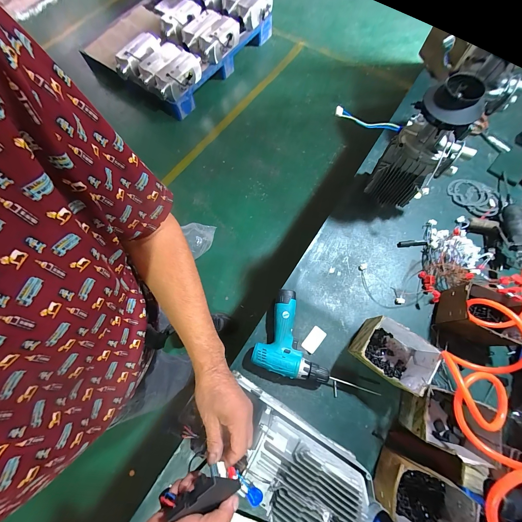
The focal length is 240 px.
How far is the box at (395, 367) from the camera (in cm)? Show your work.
Endpoints: (358, 329), (432, 378)
True size ≈ 20.8 cm
Apparent size = √((432 − 358)² + (378 − 329)²) = 89 px
Distance from the camera = focal length × true size ÷ apparent size = 240 × 20.8 ÷ 89 = 56.1 cm
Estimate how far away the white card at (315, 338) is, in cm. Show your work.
Endpoints: (321, 329), (305, 351)
True size ≈ 6.9 cm
Apparent size = √((321 − 305)² + (351 − 329)²) = 27 px
Distance from the camera = focal length × true size ÷ apparent size = 240 × 6.9 ÷ 27 = 61.3 cm
